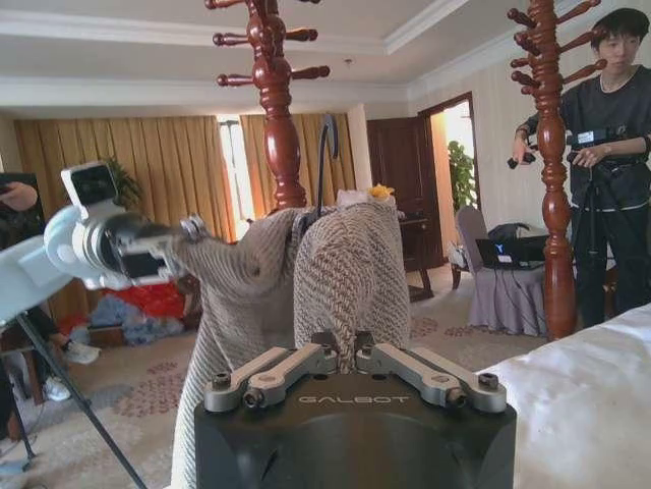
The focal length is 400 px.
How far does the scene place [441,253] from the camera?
5.521 meters

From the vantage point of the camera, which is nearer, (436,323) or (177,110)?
(436,323)

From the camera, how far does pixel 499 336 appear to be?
2.739m

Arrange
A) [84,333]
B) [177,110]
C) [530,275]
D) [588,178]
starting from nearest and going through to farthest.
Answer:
1. [588,178]
2. [530,275]
3. [84,333]
4. [177,110]

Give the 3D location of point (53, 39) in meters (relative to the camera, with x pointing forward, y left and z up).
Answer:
(2.953, 2.002, 1.560)

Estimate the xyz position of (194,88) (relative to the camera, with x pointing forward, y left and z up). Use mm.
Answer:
(4254, 1353, 1712)

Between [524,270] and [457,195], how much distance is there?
10.783 ft

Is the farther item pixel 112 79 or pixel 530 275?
pixel 112 79

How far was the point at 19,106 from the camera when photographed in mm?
3685

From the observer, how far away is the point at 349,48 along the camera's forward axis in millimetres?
3889

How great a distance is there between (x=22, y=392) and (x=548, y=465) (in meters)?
3.109

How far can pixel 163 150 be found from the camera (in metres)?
4.760

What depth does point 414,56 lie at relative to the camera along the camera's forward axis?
13.996 feet

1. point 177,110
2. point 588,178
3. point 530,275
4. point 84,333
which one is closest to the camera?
point 588,178

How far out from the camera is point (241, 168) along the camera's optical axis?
5265mm

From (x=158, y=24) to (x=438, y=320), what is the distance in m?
3.291

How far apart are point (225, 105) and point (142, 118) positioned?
1.006 m

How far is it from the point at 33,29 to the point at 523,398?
3725 millimetres

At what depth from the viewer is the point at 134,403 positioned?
7.852 ft

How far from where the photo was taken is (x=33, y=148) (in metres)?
4.147

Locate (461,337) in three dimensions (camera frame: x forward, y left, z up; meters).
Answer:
(2.826, -0.999, -0.641)

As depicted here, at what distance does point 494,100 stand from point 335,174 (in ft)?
7.050

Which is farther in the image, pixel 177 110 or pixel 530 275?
pixel 177 110
